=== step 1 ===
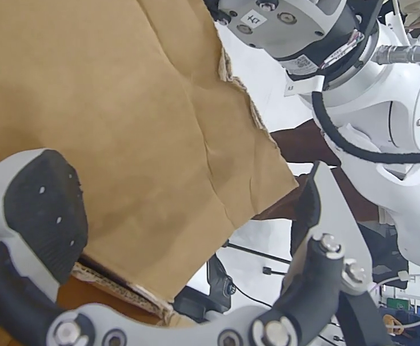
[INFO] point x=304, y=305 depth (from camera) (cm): 7
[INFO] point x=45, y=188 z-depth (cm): 9
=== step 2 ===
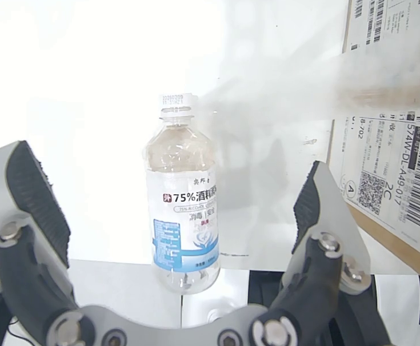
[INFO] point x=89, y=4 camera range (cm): 23
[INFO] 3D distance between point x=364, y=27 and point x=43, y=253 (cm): 27
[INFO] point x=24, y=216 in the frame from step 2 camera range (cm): 8
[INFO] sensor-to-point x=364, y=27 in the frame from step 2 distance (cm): 23
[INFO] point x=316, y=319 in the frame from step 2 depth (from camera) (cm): 7
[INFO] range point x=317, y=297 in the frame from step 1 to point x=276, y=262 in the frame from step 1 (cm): 204
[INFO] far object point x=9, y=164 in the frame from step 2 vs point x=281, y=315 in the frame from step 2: point x=9, y=164 in the frame from step 2
